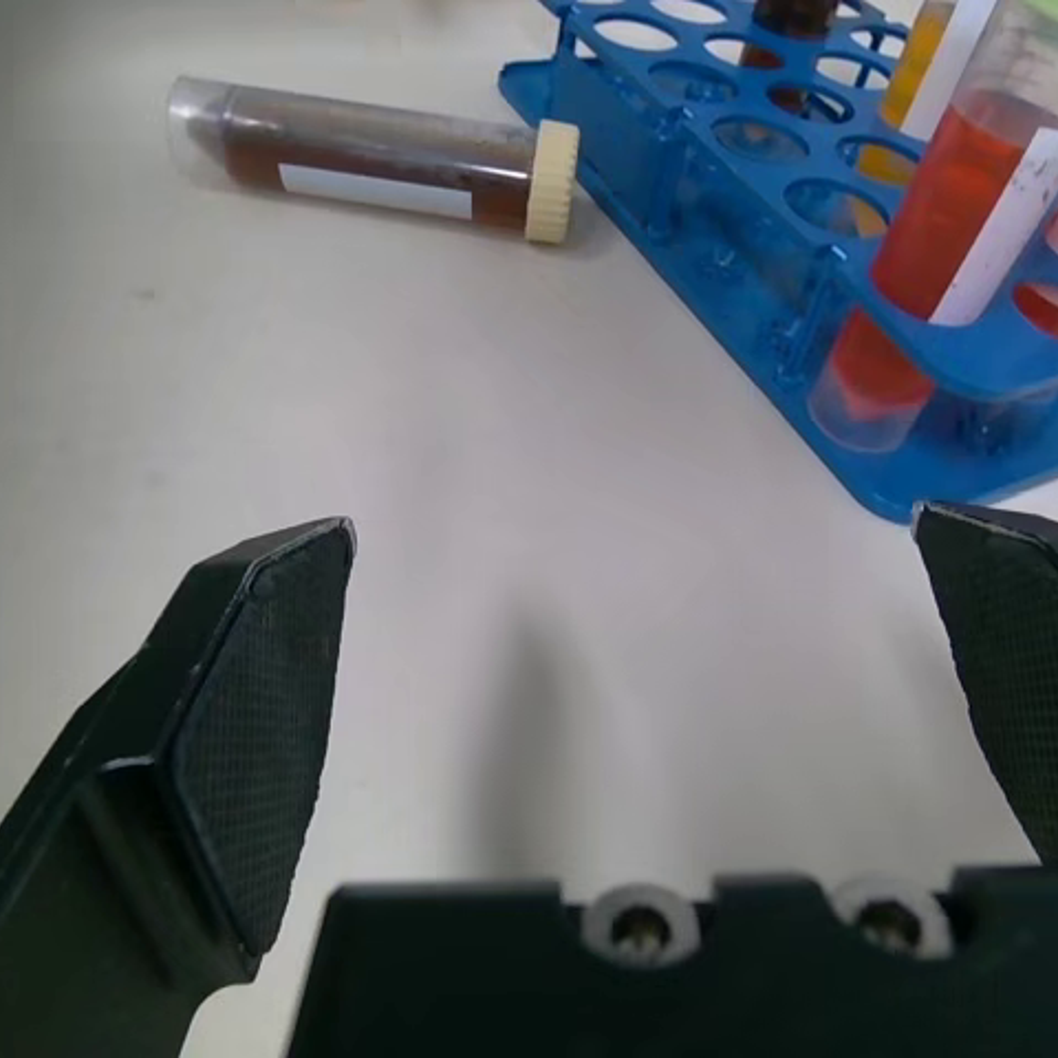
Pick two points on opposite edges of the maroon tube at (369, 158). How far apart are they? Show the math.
True span ≈ 2.7 cm
Edge pixels: (363, 206), (376, 106)
Apparent span = √((376 - 363)² + (206 - 106)²) = 101 px
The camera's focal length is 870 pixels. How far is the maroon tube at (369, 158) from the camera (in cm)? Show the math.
Distance = focal length × true span / apparent span = 870 × 2.7 / 101 = 23.3 cm
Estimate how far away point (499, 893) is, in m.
0.051
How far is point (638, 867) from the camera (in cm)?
14.4
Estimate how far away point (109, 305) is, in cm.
21.2
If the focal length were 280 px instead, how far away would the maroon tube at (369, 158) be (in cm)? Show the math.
Distance = focal length × true span / apparent span = 280 × 2.7 / 101 = 7.5 cm
